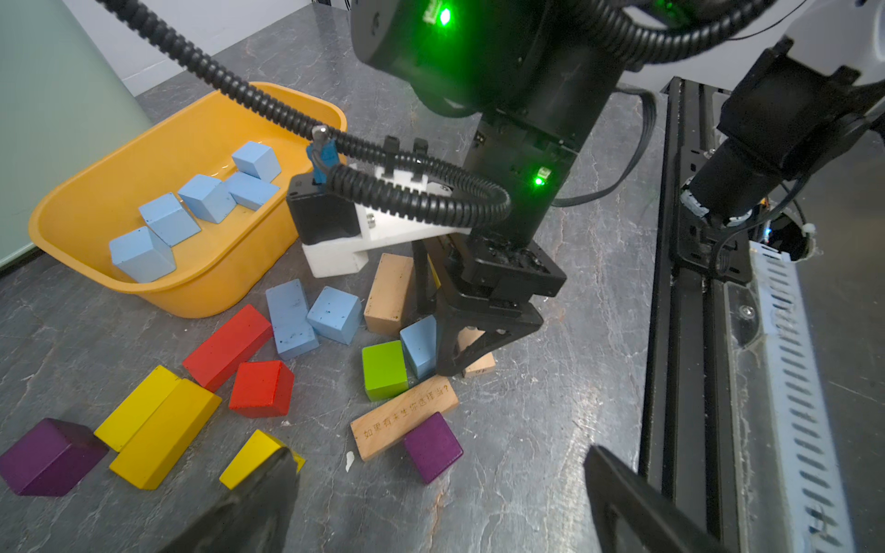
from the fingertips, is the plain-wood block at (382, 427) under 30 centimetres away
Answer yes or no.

Yes

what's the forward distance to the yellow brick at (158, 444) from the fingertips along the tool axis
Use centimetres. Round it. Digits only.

7

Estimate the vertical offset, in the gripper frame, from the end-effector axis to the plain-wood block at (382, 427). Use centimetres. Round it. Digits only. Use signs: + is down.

10

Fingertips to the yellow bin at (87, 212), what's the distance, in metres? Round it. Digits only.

0.36

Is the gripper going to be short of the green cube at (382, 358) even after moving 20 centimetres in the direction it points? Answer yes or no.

No

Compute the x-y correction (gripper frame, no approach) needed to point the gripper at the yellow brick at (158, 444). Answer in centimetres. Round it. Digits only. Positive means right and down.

[-19, 9]

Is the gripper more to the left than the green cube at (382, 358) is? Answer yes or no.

No

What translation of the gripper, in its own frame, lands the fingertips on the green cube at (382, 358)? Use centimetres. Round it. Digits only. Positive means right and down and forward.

[-4, 6, 11]

